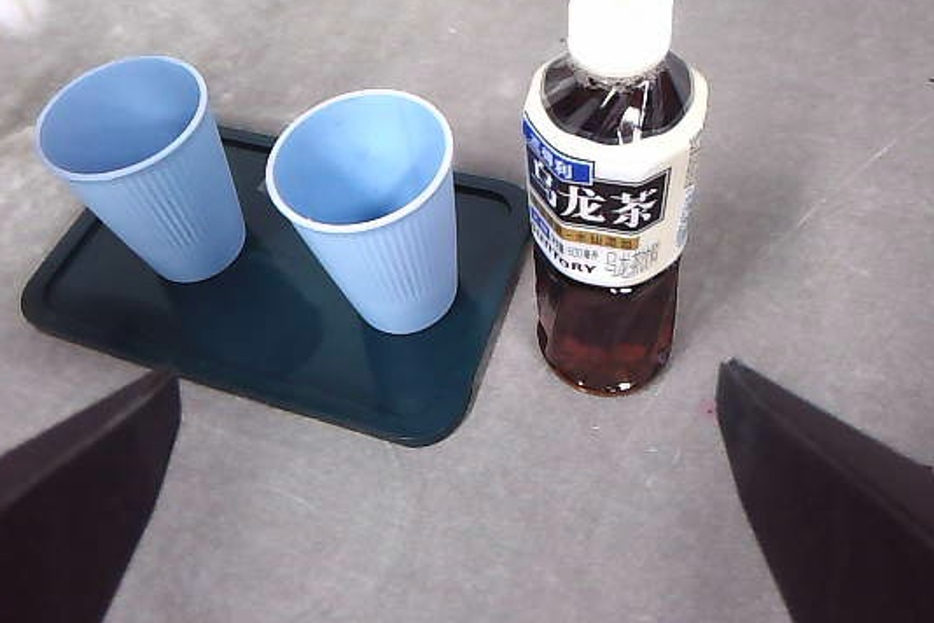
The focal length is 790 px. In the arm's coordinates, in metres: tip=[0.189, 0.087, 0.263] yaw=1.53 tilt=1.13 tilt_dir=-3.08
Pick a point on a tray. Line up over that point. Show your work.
Tray: pixel (104, 310)
Where the gripper would land: below the picture
Error right in the picture ≈ -0.235 m
Error up in the picture ≈ 0.189 m
Picture right, in the arm's axes = (cos(yaw), sin(yaw)) = (cos(1.53), sin(1.53)) = (0.041, 0.999)
Picture up, in the arm's axes = (-sin(yaw), cos(yaw)) = (-0.999, 0.041)
Move = error right × picture right + error up × picture up = -0.235 × (0.041, 0.999) + 0.189 × (-0.999, 0.041) = (-0.198, -0.227) m
Target = tip + move = (0.189, 0.087) + (-0.198, -0.227) = (-0.009, -0.140) m
Length of the move = √((-0.198)² + (-0.227)²) = 0.301 m
Lined up to begin with (within 0.02 m)? 0.301 ≥ 0.02, so no
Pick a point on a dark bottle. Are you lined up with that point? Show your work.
Dark bottle: pixel (611, 193)
Where the gripper would land: below the picture
Error right in the picture ≈ 0.036 m
Error up in the picture ≈ 0.114 m
Picture right, in the arm's axes = (cos(yaw), sin(yaw)) = (cos(1.53), sin(1.53)) = (0.041, 0.999)
Picture up, in the arm's axes = (-sin(yaw), cos(yaw)) = (-0.999, 0.041)
Move = error right × picture right + error up × picture up = 0.036 × (0.041, 0.999) + 0.114 × (-0.999, 0.041) = (-0.112, 0.041) m
Target = tip + move = (0.189, 0.087) + (-0.112, 0.041) = (0.077, 0.128) m
Length of the move = √((-0.112)² + 0.041²) = 0.119 m
Lined up (within 0.02 m)? 0.119 ≥ 0.02, so no
